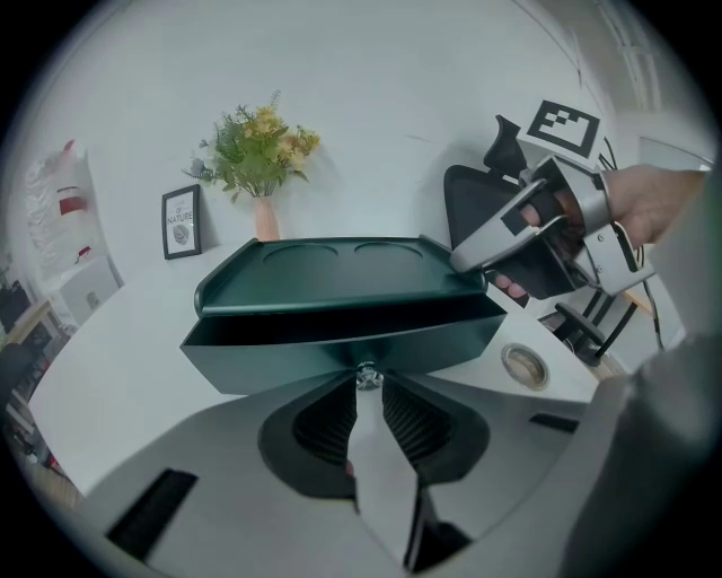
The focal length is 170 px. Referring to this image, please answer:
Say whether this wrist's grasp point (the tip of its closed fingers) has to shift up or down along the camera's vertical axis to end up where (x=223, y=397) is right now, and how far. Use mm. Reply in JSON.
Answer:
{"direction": "down", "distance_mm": 55}

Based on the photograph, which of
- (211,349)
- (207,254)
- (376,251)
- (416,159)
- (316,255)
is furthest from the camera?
(416,159)

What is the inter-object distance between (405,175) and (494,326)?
0.488 meters

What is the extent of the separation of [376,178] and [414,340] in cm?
47.8

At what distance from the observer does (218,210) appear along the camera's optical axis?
1.262ft

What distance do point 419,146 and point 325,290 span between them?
0.539 metres

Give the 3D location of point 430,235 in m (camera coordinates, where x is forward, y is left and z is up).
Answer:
(0.565, -0.237, 0.180)

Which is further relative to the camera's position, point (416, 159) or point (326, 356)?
point (416, 159)

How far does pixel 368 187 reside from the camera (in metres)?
0.453

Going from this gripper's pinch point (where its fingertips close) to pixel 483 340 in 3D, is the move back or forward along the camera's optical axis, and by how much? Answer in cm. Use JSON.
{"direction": "forward", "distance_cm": 2.7}

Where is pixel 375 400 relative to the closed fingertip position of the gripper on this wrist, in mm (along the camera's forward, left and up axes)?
(15, -2, -41)

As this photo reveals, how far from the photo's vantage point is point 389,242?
0.745 feet

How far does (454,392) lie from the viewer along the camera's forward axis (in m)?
0.067

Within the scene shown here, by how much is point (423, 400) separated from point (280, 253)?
0.609ft

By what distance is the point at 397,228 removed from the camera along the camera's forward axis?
53.3 centimetres

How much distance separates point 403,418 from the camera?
0.080 m

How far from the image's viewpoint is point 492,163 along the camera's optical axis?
335 mm

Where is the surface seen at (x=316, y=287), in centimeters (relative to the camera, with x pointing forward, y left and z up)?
(13.3, 3.7, -0.1)

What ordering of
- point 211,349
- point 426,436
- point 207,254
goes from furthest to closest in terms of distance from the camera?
point 207,254
point 211,349
point 426,436

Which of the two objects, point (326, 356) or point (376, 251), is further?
point (376, 251)

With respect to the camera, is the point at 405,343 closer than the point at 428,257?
Yes

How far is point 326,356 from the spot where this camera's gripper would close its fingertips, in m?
0.034

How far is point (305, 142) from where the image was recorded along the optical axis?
29.7cm

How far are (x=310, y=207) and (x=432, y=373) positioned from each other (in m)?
0.485

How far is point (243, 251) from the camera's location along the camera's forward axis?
0.523 feet

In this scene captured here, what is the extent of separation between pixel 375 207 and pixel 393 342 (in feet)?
1.525

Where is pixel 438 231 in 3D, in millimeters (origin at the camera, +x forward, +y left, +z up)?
(565, -268, 195)
